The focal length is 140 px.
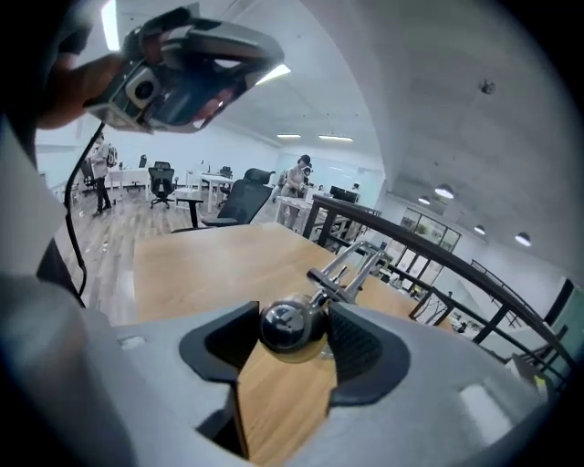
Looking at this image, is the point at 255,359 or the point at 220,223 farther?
the point at 220,223

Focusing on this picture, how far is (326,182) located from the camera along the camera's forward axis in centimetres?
502.4

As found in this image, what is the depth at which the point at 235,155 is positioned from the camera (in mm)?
4927

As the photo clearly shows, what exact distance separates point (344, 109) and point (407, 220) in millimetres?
5657

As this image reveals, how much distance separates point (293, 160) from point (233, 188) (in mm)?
4956

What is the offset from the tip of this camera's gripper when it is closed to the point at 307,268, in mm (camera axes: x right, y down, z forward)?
(64, 86, 435)

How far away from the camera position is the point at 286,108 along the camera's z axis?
3643mm

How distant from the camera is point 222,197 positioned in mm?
3719

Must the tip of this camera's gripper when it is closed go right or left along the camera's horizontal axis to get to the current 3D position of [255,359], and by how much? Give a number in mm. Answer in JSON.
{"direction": "left", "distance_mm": 67}

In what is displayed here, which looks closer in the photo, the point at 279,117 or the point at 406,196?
the point at 279,117

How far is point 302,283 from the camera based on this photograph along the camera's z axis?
17.82 inches

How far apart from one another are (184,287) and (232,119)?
20.344 feet

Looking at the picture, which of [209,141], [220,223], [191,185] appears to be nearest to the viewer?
[220,223]

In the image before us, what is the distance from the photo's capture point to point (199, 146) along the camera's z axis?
12.555 ft

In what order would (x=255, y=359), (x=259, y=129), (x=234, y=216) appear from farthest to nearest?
1. (x=259, y=129)
2. (x=234, y=216)
3. (x=255, y=359)

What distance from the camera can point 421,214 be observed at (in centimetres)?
512.0

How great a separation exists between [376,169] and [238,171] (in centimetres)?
536.1

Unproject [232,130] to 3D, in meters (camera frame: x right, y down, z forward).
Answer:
(-2.371, -3.989, 4.321)

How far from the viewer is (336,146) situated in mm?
4685

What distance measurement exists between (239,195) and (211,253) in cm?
90.9

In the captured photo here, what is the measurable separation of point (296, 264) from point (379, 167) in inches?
203.65

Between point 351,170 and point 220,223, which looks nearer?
point 220,223

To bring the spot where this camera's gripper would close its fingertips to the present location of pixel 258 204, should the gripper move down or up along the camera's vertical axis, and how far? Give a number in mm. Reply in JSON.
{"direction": "up", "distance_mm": 303}

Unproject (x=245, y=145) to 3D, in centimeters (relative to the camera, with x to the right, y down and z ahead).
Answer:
(-198.8, -369.3, 498.4)

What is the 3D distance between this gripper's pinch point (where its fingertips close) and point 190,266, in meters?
0.416

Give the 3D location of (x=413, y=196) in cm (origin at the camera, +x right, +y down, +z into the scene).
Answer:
(549.5, -171.8, 500.3)

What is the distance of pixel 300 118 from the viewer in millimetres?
4129
